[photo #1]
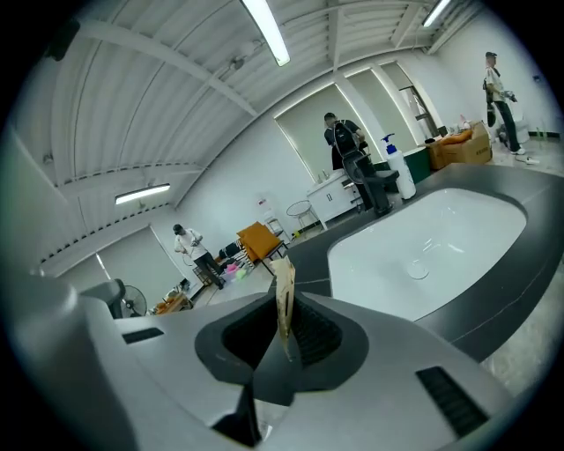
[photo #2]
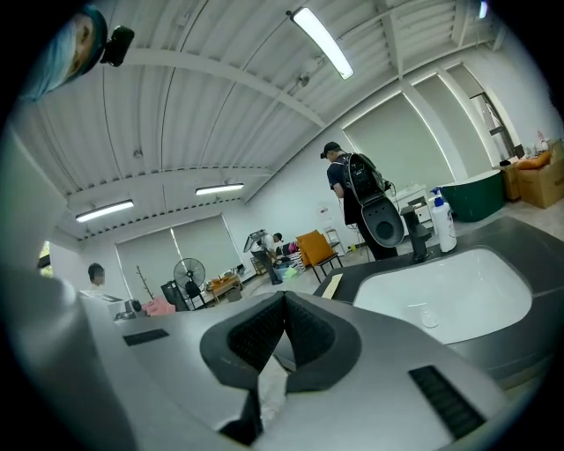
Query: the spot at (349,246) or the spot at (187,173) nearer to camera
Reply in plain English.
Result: The spot at (187,173) sits closer.
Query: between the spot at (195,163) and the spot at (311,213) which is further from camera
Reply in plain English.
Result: the spot at (311,213)
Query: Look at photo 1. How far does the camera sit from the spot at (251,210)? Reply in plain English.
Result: The camera is 3.26 m from the spot at (251,210).
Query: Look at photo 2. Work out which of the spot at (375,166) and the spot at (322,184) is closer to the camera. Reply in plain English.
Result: The nearer one is the spot at (375,166).
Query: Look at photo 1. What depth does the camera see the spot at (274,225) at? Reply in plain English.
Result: 2.79 m or so.
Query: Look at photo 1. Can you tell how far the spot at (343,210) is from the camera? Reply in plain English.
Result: Estimated at 2.30 m.
